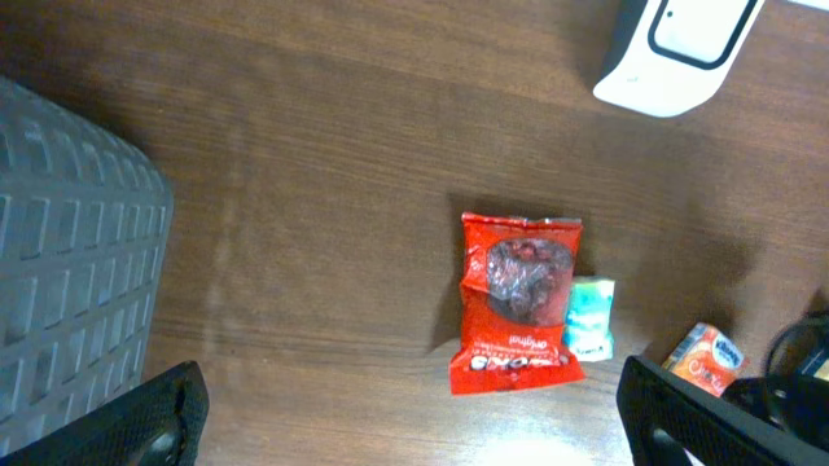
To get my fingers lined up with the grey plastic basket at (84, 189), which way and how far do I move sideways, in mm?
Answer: 164 millimeters to the left.
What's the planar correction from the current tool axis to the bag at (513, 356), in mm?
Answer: 84 millimeters to the right / 183 millimeters down.
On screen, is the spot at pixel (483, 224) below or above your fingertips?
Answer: Above.
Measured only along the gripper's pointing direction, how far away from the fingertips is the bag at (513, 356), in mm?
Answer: 210 millimeters.
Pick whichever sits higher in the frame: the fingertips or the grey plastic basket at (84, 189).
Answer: The grey plastic basket at (84, 189).
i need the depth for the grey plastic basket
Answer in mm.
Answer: 206 millimeters.
